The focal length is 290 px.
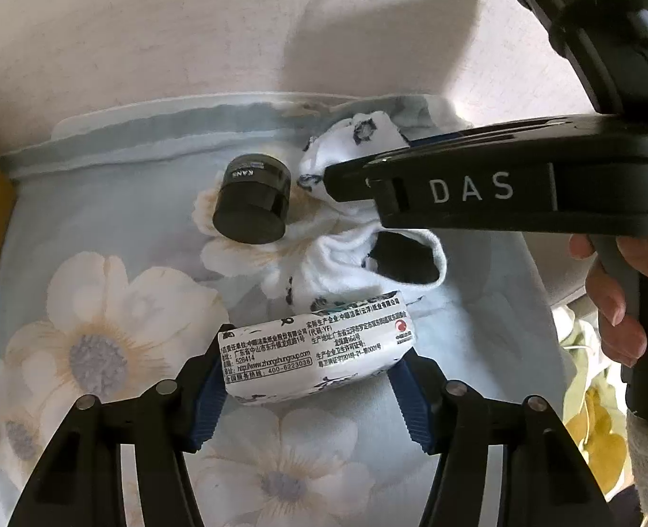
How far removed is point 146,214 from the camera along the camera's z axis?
0.509 ft

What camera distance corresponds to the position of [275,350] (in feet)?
0.288

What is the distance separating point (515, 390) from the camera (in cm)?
12.1

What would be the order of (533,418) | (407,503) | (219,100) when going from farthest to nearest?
(219,100) → (407,503) → (533,418)

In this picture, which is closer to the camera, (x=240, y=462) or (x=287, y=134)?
(x=240, y=462)

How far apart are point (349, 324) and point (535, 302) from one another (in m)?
0.133

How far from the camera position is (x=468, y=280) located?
0.150 m

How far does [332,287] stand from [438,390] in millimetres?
55

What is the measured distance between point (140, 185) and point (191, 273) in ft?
0.283

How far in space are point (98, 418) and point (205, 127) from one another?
194 millimetres

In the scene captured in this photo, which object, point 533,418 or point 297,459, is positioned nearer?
point 533,418

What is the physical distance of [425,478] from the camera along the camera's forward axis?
9.9 centimetres

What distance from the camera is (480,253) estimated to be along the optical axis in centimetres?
15.9

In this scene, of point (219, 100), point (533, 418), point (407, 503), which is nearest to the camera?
point (533, 418)

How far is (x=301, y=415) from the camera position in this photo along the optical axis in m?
0.111

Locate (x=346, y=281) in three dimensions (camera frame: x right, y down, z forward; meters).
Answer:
(0.009, 0.007, 0.112)

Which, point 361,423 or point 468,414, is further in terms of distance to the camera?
point 361,423

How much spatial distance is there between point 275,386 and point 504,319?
12.9cm

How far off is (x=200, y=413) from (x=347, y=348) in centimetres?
5.0

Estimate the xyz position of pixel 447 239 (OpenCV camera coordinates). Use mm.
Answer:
(74, -15, 163)

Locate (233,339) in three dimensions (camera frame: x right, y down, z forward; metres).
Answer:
(-0.029, 0.024, 0.089)

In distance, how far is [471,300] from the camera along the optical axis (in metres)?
0.144

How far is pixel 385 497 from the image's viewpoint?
0.310 ft
